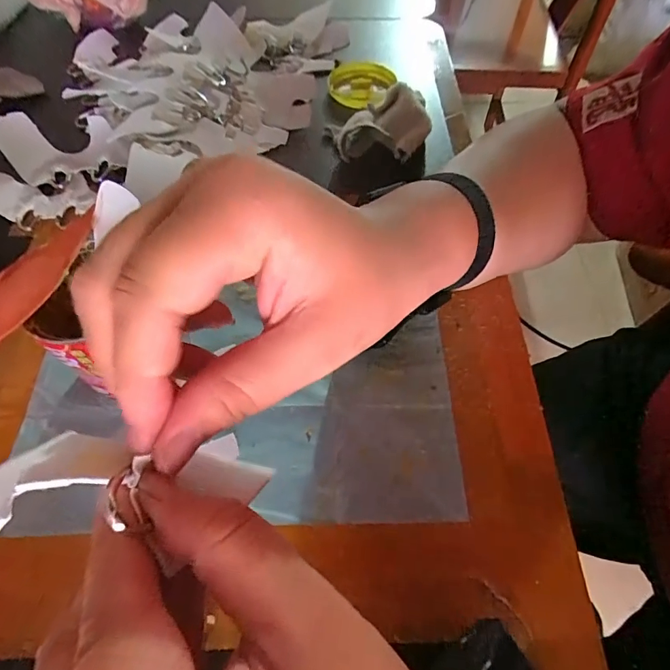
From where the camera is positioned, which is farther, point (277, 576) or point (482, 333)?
point (482, 333)

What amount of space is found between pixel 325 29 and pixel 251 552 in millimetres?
508

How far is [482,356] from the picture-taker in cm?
27.6

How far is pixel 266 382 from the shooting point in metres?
0.13

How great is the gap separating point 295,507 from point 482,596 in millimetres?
99

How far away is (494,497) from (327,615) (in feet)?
0.49

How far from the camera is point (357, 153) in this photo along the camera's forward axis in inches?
14.05

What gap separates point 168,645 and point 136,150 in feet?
1.06

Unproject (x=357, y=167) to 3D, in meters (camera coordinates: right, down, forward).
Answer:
(0.019, -0.141, 0.363)

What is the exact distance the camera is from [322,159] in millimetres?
367

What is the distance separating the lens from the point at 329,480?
0.770 ft

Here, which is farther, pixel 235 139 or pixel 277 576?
pixel 235 139

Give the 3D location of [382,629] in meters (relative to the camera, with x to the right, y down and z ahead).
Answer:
(0.022, 0.135, 0.198)

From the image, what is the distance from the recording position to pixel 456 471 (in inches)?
9.33

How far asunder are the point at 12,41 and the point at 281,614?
57.6cm

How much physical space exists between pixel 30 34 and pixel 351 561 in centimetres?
55.9

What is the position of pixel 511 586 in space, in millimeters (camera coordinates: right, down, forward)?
(85, 121, 208)

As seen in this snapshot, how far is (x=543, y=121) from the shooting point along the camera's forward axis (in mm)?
290

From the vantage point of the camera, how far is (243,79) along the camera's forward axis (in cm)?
38.4

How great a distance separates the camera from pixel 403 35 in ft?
1.65

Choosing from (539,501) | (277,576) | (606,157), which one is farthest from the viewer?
(606,157)

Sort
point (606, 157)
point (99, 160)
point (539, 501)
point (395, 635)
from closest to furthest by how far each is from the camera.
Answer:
point (395, 635), point (539, 501), point (606, 157), point (99, 160)

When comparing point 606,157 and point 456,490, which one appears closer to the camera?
point 456,490
